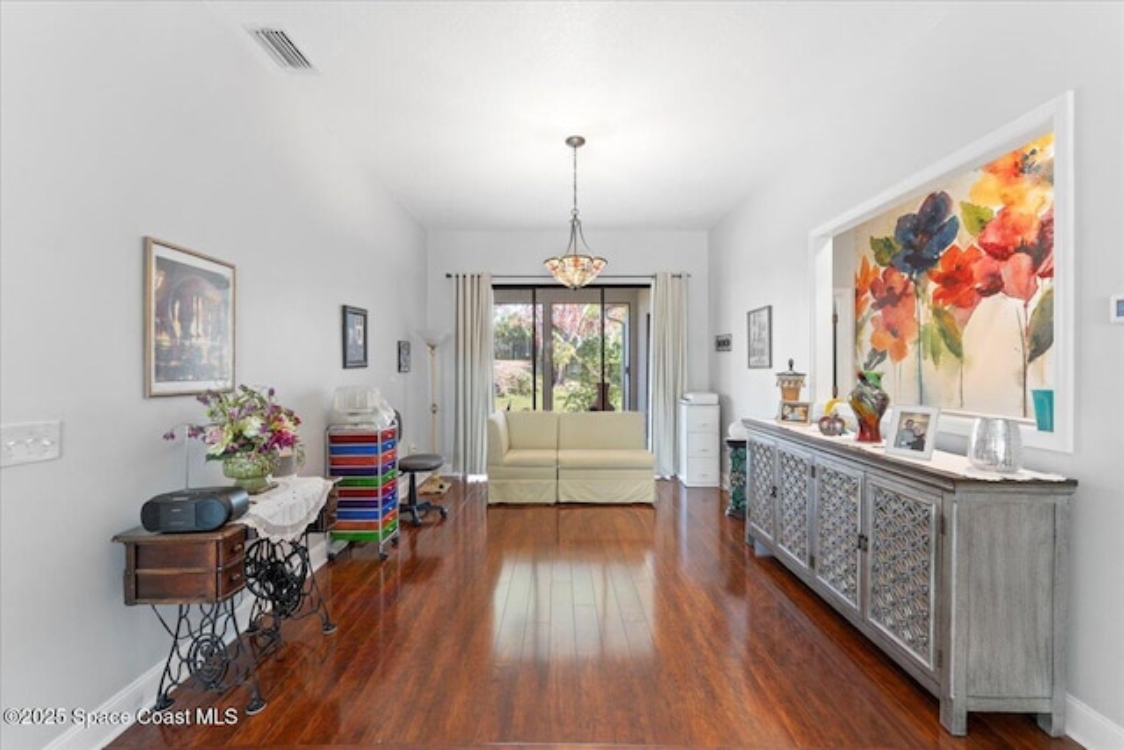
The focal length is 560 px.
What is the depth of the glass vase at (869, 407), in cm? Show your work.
Edge pixels: (869, 371), (869, 442)
True span ≈ 38.1 cm
Span in the image = 442 − 371 = 71 px
Distance from the camera = focal length × true span / span in the image = 560 × 38.1 / 71 = 300.5 cm
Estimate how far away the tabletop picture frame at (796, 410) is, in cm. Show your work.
Edge pixels: (778, 412), (810, 412)
True span ≈ 21.8 cm
Span in the image = 810 − 778 = 32 px
Distance from the camera = focal length × true span / span in the image = 560 × 21.8 / 32 = 381.5 cm
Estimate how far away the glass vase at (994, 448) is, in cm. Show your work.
Edge pixels: (993, 416), (993, 472)
True span ≈ 21.6 cm
Span in the image = 472 − 416 = 56 px
Distance from the camera = focal length × true span / span in the image = 560 × 21.6 / 56 = 216.0 cm
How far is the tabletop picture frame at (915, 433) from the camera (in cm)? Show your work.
Edge pixels: (915, 406), (908, 458)
True span ≈ 24.0 cm
Span in the image = √((915 − 908)² + (458 − 406)²) = 52 px
Distance from the camera = focal length × true span / span in the image = 560 × 24.0 / 52 = 258.5 cm
